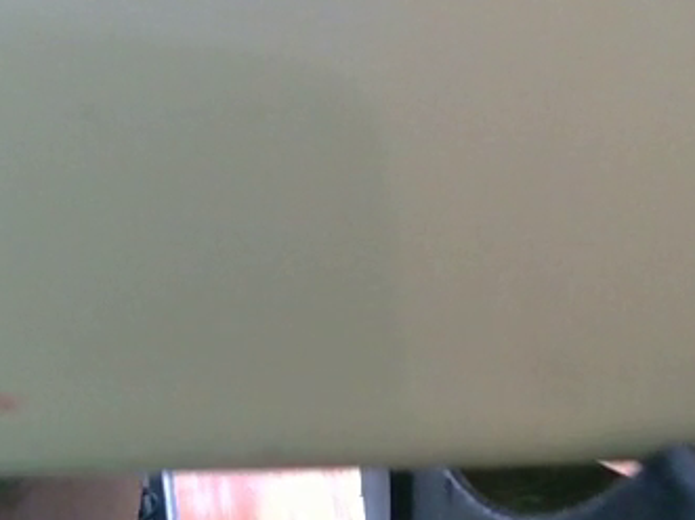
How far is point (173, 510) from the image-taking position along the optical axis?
0.580 meters

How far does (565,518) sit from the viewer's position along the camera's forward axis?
40mm

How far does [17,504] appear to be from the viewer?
7.5 cm

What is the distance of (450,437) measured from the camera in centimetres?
5.7
